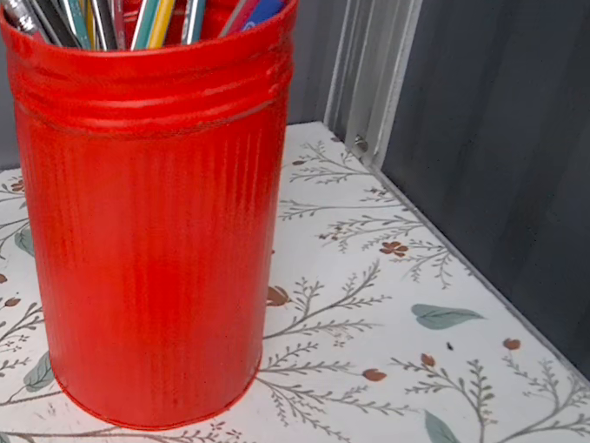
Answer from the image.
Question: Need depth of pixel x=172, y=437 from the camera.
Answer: Depth: 24.3 cm.

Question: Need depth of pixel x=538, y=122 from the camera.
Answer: Depth: 39.1 cm.

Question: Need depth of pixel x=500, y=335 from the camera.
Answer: Depth: 32.6 cm.

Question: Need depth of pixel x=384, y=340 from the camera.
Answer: Depth: 31.2 cm.

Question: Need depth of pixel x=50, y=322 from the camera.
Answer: Depth: 23.5 cm.

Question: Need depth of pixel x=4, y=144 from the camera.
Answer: Depth: 43.0 cm.

